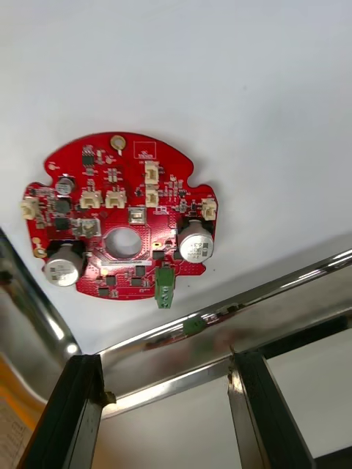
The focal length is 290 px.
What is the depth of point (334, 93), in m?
0.135
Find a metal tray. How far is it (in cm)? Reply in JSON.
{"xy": [220, 315], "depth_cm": 16.1}
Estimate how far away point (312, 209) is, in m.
0.153
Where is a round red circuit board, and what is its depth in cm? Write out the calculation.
Position in the image: (122, 215)
Edges: (22, 200), (214, 231)
Apparent size = √((214 - 22)² + (231 - 200)²) = 194 px
Physical size ≈ 9.0 cm
Depth = focal length × physical size / apparent size = 290 × 9.0 / 194 = 13.5 cm
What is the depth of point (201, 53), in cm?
12.7
